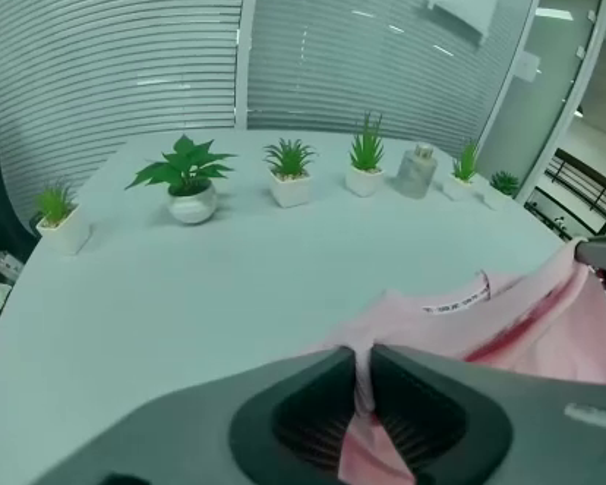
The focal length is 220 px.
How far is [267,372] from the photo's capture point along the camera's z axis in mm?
86

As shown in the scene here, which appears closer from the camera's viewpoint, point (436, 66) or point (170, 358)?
point (170, 358)

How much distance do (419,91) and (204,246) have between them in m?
0.87

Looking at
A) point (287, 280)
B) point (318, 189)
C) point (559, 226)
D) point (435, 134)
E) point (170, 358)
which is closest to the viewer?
point (170, 358)

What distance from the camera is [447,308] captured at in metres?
0.19

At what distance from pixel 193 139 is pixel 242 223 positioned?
1.284 feet

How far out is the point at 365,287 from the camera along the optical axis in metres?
0.22

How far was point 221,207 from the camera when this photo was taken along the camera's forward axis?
30.9 cm

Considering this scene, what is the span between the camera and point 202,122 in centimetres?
60.6

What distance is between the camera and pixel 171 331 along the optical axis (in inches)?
6.88

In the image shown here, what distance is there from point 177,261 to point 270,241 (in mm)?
104

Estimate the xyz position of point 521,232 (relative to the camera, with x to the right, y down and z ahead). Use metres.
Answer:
(0.450, -0.021, 0.319)

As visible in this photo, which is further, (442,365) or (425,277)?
(425,277)

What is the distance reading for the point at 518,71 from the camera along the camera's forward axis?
2.662 feet

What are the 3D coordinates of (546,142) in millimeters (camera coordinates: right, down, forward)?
(1838, -807, 966)

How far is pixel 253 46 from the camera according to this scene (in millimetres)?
497

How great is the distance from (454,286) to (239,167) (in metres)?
0.40

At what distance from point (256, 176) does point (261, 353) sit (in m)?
0.30

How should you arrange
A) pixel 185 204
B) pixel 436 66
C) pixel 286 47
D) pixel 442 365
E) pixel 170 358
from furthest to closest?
pixel 436 66 > pixel 286 47 > pixel 185 204 > pixel 170 358 > pixel 442 365

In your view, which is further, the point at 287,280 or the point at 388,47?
the point at 388,47

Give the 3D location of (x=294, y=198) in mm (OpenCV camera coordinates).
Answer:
(-12, -61, 309)

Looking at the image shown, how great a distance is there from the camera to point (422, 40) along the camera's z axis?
0.51m

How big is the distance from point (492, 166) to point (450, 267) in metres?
1.58
